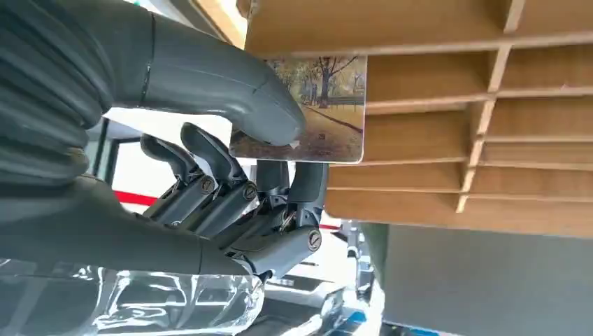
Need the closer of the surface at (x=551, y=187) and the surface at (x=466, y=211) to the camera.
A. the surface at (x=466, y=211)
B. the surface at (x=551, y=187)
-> B.
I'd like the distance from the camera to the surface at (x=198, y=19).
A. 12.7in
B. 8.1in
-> B.
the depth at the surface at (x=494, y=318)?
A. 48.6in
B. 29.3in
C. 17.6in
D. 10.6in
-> D.
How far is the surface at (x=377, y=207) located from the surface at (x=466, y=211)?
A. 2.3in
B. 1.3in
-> A.
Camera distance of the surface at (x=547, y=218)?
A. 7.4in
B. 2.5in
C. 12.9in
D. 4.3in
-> A.
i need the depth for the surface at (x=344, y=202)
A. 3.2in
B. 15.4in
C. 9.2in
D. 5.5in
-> C.
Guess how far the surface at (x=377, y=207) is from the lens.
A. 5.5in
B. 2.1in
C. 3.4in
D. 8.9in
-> D.
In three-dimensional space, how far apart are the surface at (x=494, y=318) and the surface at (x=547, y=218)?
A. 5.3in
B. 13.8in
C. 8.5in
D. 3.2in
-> A.
